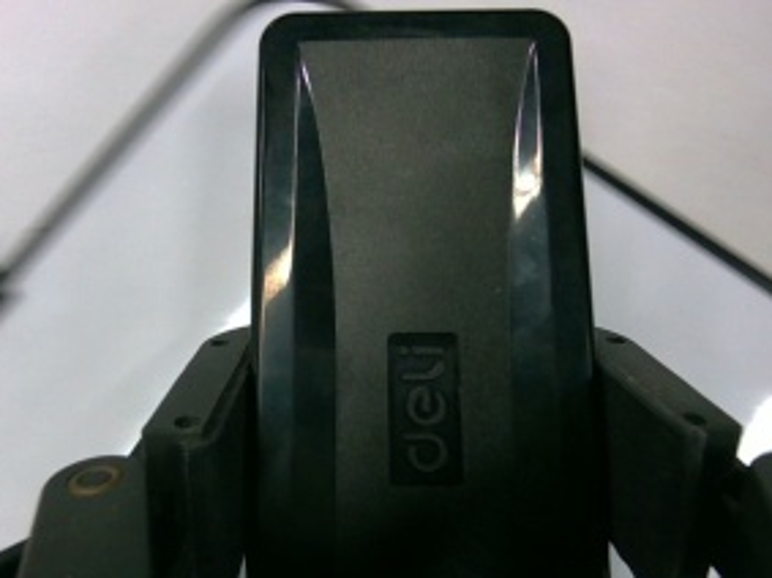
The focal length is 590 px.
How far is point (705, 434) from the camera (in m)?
0.060
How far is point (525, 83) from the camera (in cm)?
8.2
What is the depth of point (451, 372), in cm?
7.7
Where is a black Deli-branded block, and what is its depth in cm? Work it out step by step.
Pixel: (429, 503)
Edges: (253, 335), (591, 331)
Size in pixels = sqrt((591 - 253)^2 + (335 - 331)^2) = 338 px
Actual size: about 4.5 cm
Distance = focal length * actual size / size in pixels = 590 * 4.5 / 338 = 7.9 cm
